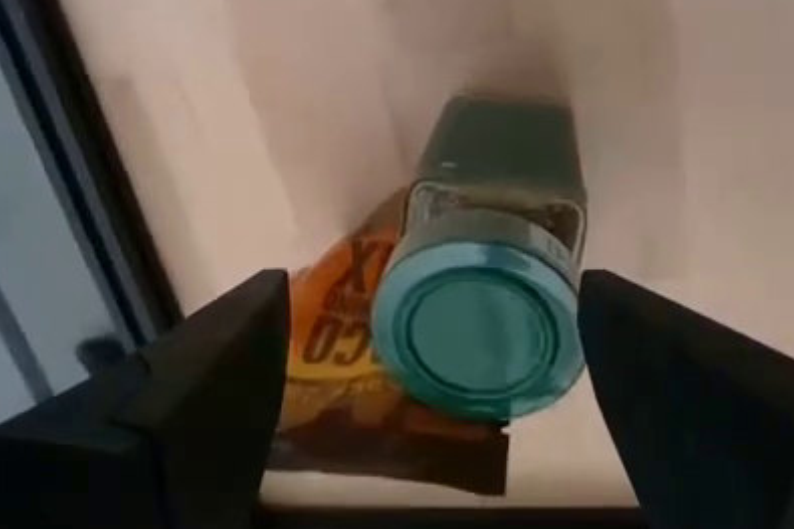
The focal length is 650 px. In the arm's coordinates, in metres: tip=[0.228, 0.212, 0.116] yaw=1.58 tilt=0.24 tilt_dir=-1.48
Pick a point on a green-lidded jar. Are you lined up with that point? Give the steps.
Green-lidded jar: pixel (473, 302)
Where the gripper would land: (458, 250)
Error right in the picture ≈ 0.004 m
Error up in the picture ≈ -0.011 m
Picture right, in the arm's axes = (cos(yaw), sin(yaw)) = (cos(1.58), sin(1.58)) = (-0.009, 1.000)
Picture up, in the arm's axes = (-sin(yaw), cos(yaw)) = (-1.000, -0.009)
Move = error right × picture right + error up × picture up = 0.004 × (-0.009, 1.000) + (-0.011) × (-1.000, -0.009) = (0.011, 0.004) m
Target = tip + move = (0.228, 0.212) + (0.011, 0.004) = (0.239, 0.216) m
Distance to move = √(0.011² + 0.004²) = 0.012 m
Lined up (within 0.02 m)? 0.012 < 0.02, so yes
